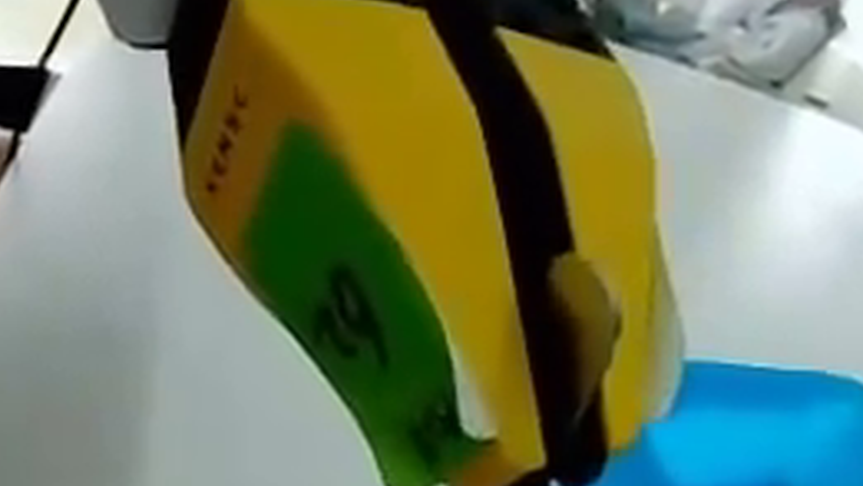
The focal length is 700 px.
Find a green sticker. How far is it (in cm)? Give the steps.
Location: (332, 276)
Opposite edges: (268, 178), (460, 464)
Apparent span = √((460 - 268)² + (464 - 178)²) = 344 px
True span ≈ 3.0 cm
Distance from the camera = focal length × true span / apparent span = 700 × 3.0 / 344 = 6.1 cm
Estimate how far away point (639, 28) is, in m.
2.031
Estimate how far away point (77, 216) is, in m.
0.255
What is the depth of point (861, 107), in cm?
251.8
